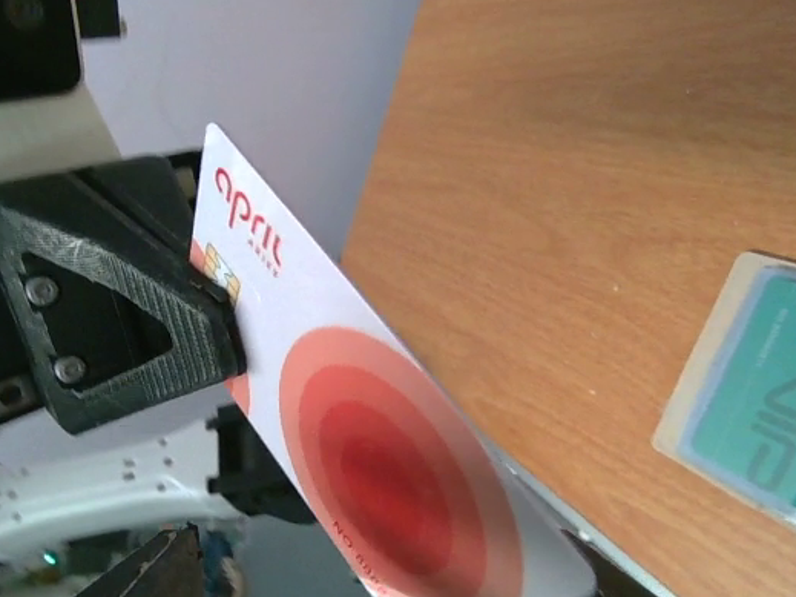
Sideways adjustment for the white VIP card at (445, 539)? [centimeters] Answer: Right by 1.2 centimeters.
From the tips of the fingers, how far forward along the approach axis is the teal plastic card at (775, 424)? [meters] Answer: 0.143 meters.
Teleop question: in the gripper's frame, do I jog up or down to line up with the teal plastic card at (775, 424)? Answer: Down.
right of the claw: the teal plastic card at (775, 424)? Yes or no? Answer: Yes.
